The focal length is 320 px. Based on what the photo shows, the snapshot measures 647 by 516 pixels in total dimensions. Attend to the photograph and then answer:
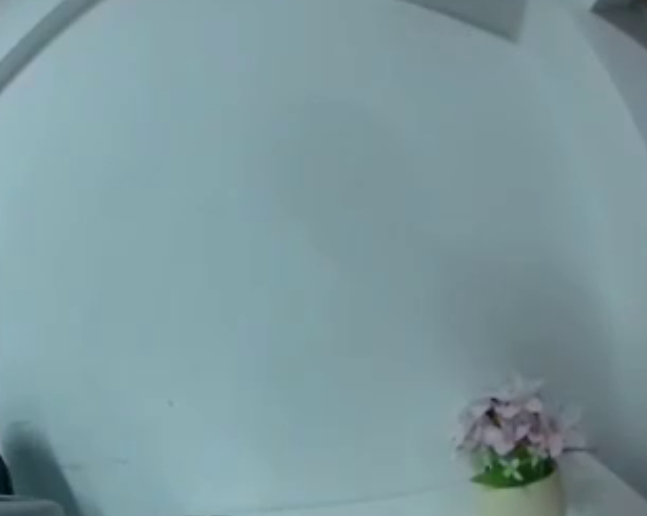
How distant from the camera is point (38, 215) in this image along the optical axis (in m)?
0.65

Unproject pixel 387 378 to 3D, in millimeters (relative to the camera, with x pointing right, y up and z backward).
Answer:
(116, -197, -533)

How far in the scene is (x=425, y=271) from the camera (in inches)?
22.12

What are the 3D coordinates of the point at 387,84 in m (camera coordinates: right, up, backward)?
(0.132, 0.325, -0.625)

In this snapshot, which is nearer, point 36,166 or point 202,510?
point 202,510

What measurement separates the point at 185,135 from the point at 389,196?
1.374 feet

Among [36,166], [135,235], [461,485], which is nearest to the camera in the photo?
[461,485]

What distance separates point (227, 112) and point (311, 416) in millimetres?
614

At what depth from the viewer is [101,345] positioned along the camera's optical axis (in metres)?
0.57

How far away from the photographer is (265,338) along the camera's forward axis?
55.4 centimetres

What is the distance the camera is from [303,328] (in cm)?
55.5

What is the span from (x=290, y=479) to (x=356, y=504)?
132 mm

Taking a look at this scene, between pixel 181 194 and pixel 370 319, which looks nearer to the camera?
pixel 370 319

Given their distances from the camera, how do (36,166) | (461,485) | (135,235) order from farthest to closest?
(36,166)
(135,235)
(461,485)

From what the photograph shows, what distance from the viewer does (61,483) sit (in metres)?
0.51

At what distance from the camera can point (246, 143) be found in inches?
24.46

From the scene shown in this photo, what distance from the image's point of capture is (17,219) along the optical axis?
65.3cm

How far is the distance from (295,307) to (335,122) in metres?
0.35

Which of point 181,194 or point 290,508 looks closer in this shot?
point 290,508

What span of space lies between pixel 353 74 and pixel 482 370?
0.57m

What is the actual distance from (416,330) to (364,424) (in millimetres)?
184

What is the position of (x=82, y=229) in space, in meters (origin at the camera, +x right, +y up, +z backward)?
(-0.550, 0.102, -0.624)

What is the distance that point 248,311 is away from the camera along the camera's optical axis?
565 millimetres
